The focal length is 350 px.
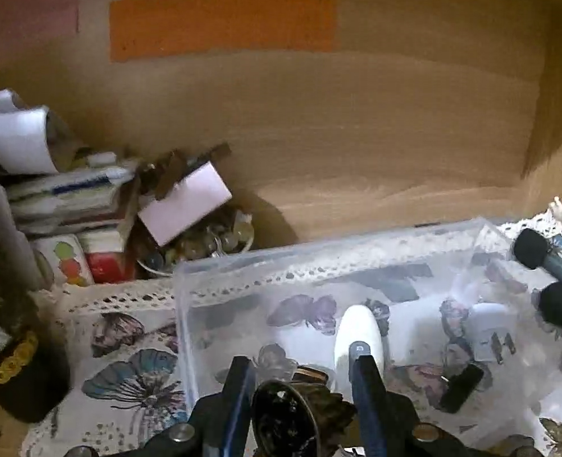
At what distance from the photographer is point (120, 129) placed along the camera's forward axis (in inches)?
11.61

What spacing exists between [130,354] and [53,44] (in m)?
0.278

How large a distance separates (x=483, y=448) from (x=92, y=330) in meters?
0.295

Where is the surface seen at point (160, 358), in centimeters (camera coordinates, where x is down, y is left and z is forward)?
(9.1, 8.8, 22.9)

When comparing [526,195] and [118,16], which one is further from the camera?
[526,195]

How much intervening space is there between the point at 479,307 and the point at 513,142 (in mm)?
312

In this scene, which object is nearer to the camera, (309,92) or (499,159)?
(309,92)

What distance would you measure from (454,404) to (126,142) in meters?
0.349

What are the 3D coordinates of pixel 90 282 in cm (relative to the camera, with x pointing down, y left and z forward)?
(3.6, 14.4, 23.3)

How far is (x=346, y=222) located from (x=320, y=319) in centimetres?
16.5

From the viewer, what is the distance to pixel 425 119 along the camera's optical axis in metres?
0.367

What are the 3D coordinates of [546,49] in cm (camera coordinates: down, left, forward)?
(-27.0, -35.7, 33.6)

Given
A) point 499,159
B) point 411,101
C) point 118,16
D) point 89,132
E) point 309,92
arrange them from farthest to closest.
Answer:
1. point 499,159
2. point 411,101
3. point 309,92
4. point 89,132
5. point 118,16

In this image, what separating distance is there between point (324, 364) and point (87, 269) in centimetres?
18.7

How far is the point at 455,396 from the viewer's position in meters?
0.196

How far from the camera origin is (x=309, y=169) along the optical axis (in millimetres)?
366

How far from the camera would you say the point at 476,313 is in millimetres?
229

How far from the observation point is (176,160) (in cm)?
26.5

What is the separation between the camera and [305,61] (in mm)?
309

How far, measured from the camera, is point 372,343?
0.224m

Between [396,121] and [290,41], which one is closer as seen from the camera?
[290,41]

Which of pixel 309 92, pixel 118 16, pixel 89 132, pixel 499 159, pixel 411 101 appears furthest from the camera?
pixel 499 159

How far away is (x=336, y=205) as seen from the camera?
39.5 centimetres
